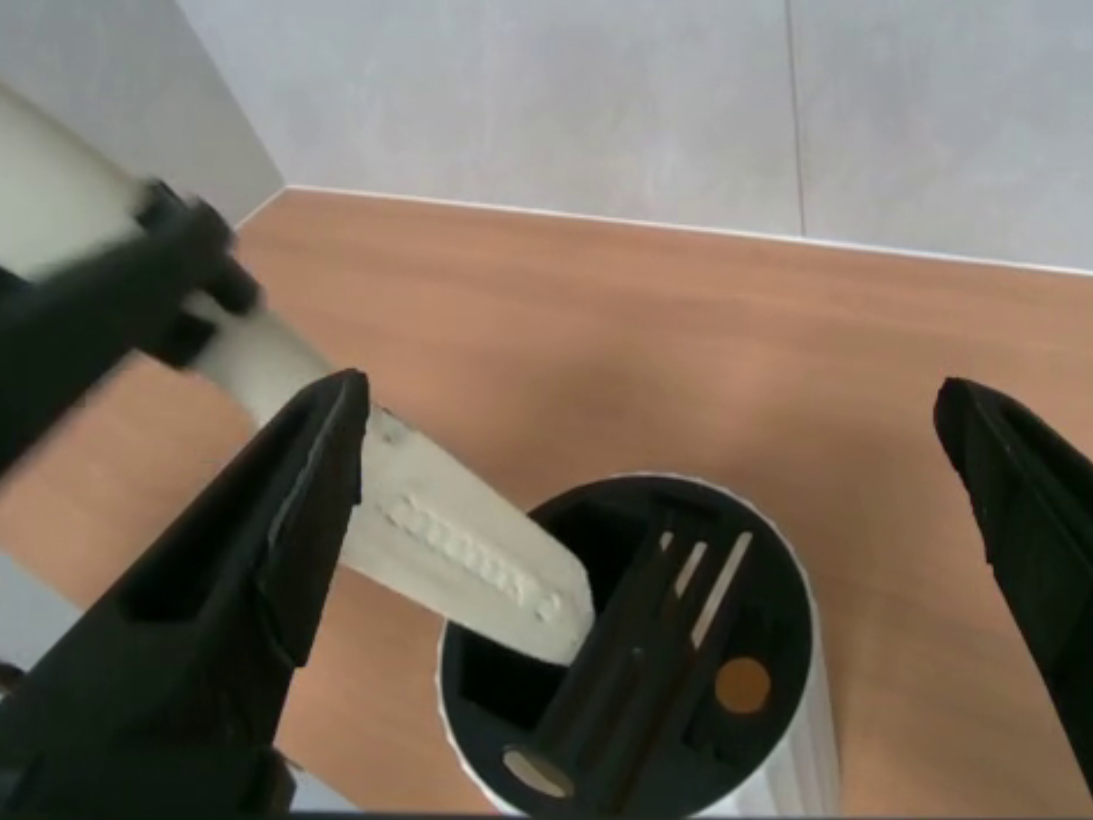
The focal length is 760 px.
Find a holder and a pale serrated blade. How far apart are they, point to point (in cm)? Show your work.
Holder: at (800, 693), depth ≈ 26.5 cm
Pale serrated blade: at (461, 552), depth ≈ 26.1 cm
Offset across the image ≈ 12.9 cm
Depth offset = 26.5 - 26.1 = 0.4 cm
Total distance = √(offset across the image² + depth offset²) = √(12.9² + 0.4²) = 12.9 cm
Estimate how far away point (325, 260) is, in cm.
102.9
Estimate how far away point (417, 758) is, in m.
0.495
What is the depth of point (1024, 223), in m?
0.630
